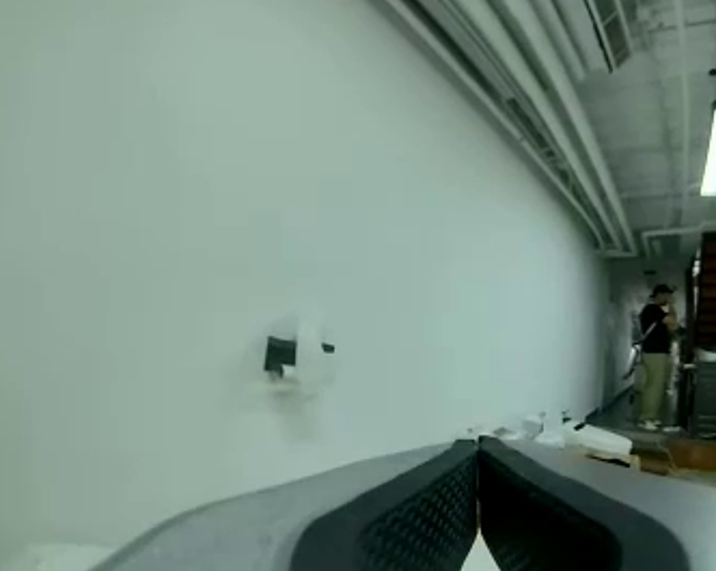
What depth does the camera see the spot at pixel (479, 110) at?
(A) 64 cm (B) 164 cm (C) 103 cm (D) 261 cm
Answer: B
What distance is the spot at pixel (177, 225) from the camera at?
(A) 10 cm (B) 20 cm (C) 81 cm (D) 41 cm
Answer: C
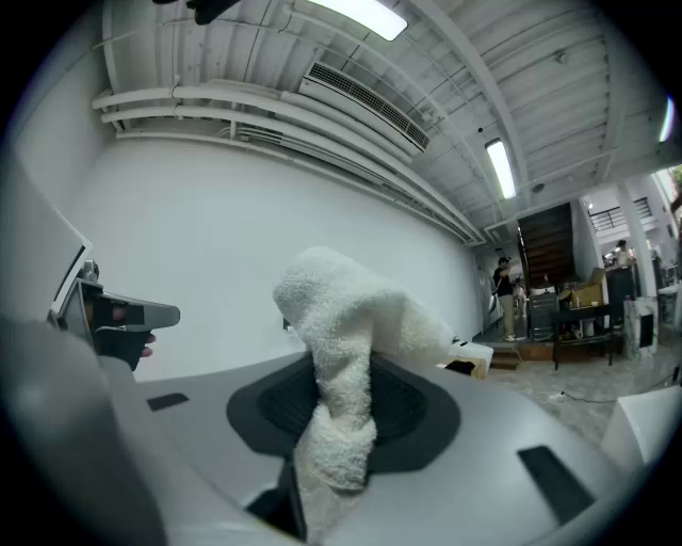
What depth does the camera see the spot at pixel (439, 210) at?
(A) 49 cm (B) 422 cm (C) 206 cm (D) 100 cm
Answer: C
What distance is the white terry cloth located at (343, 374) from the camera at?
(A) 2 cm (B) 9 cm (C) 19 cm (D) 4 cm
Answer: B
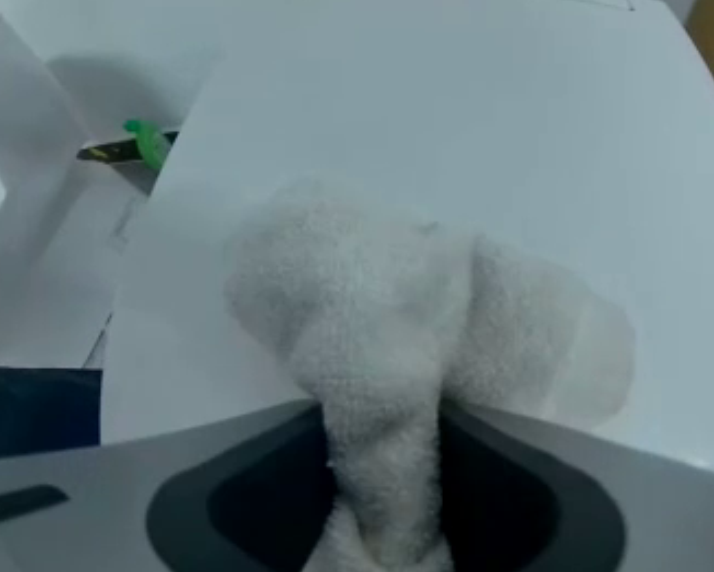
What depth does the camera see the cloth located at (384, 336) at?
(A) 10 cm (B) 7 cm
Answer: A
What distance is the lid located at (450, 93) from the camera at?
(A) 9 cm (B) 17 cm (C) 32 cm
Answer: B
